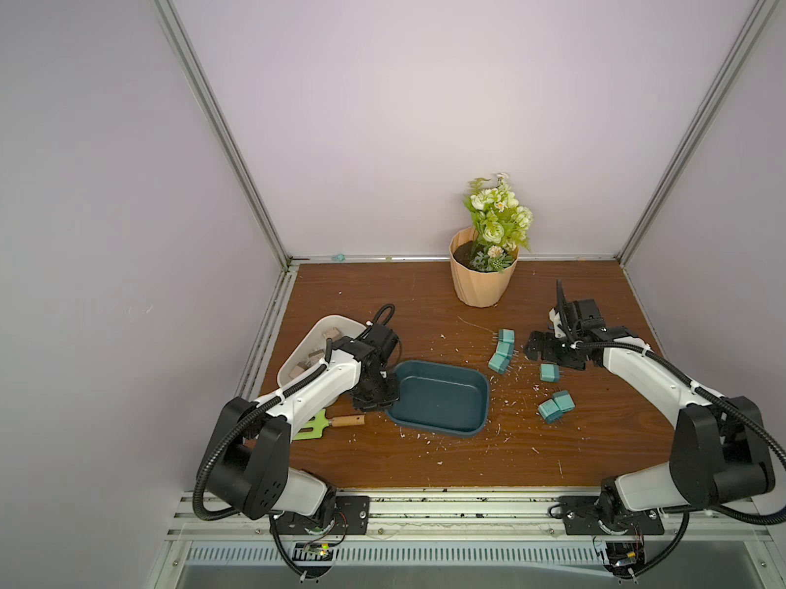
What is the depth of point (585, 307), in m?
0.713
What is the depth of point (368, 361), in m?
0.633
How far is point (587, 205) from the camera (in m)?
1.096
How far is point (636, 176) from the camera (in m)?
1.016
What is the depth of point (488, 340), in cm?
102.9
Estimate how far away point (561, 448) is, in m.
0.835
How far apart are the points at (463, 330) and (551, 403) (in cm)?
31.0
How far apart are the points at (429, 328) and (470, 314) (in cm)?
13.5
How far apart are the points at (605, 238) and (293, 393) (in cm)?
109.1
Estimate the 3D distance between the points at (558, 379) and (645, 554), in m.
0.379
